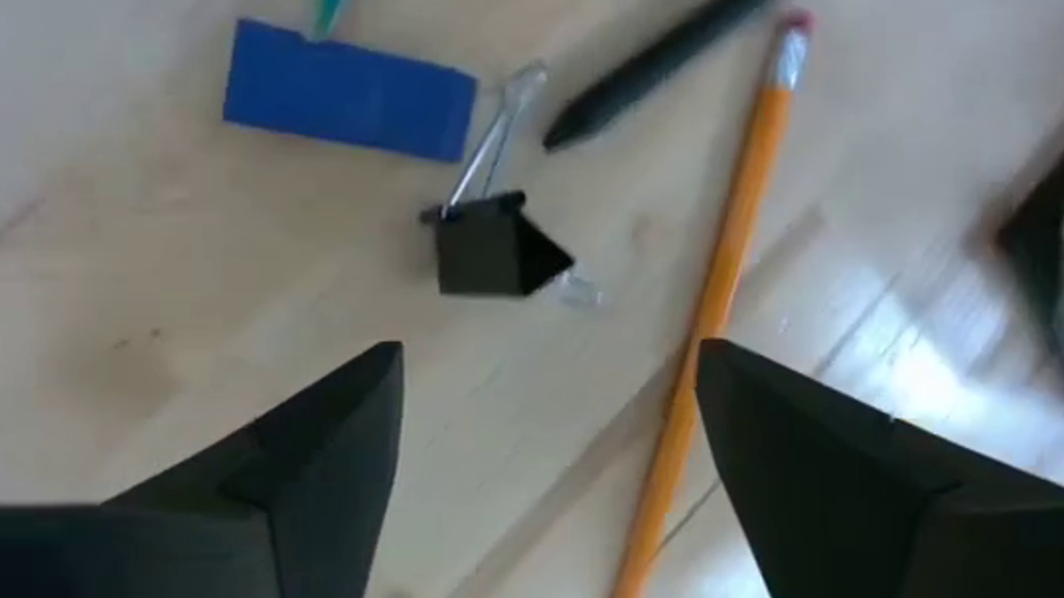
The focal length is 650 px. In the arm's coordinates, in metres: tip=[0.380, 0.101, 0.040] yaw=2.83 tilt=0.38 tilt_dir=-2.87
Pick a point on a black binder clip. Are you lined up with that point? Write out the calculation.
Black binder clip: at (492, 239)
Going straight down, the gripper lands at: (482, 313)
Offset right in the image ~ -0.005 m
Offset up in the image ~ 0.020 m
Image right, in the arm's axes = (cos(yaw), sin(yaw)) = (cos(2.83), sin(2.83)) = (-0.952, 0.307)
Image up, in the arm's axes = (-sin(yaw), cos(yaw)) = (-0.307, -0.952)
Move = offset right * image right + offset up * image up = -0.005 * (-0.952, 0.307) + 0.020 * (-0.307, -0.952) = (-0.001, -0.021) m
Target = tip + move = (0.380, 0.101) + (-0.001, -0.021) = (0.379, 0.080) m
Length of the move = sqrt((-0.001)**2 + (-0.021)**2) = 0.021 m
Lined up (within 0.02 m)? 0.021 >= 0.02, so no
